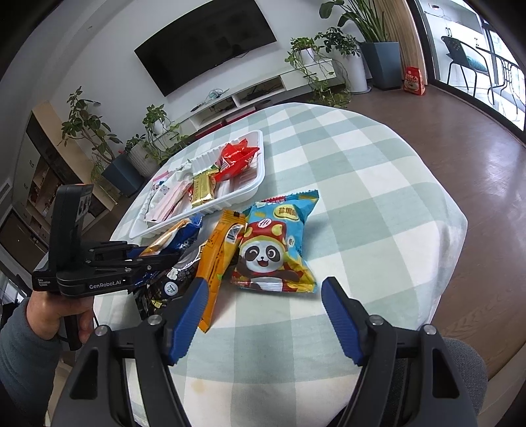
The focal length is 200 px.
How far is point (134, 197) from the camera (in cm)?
230.0
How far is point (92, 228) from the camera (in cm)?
261.8
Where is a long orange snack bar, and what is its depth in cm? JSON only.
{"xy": [223, 242], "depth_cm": 18.7}
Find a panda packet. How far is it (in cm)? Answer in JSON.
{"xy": [271, 263], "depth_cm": 16.0}
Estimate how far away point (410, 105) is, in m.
1.203
